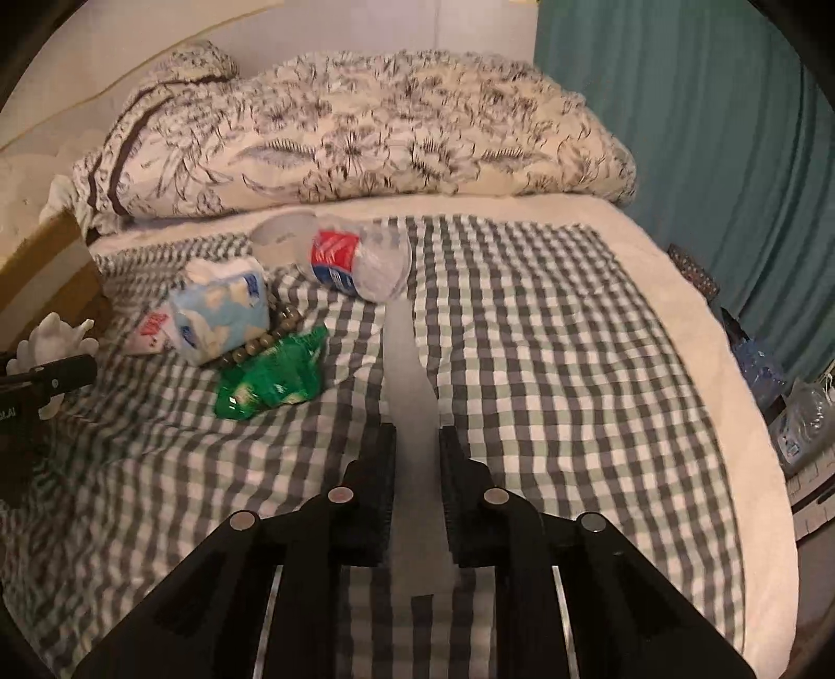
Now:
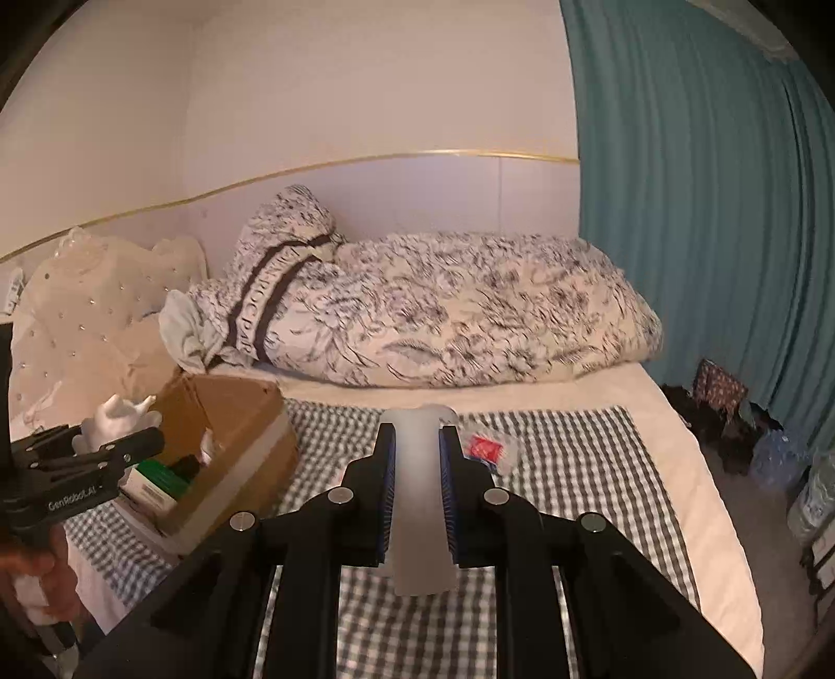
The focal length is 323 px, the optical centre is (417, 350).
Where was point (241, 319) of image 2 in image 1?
[99, 172]
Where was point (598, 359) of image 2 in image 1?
[551, 172]
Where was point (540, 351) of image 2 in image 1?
[463, 147]
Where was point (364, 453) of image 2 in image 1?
[182, 289]
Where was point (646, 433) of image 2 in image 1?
[632, 270]
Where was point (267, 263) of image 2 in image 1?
[134, 105]
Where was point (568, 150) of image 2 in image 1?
out of view
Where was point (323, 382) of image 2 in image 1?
[179, 220]
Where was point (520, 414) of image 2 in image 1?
[423, 218]
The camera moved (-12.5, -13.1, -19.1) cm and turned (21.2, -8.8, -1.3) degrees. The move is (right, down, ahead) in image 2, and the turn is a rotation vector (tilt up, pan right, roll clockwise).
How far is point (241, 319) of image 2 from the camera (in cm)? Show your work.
Same point in image 1: (99, 172)
Lens distortion: too large to triangulate
Depth by eye ≈ 68.4 cm
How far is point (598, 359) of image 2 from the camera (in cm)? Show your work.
Same point in image 1: (551, 172)
Lens distortion: too large to triangulate
Depth by eye ≈ 65.4 cm
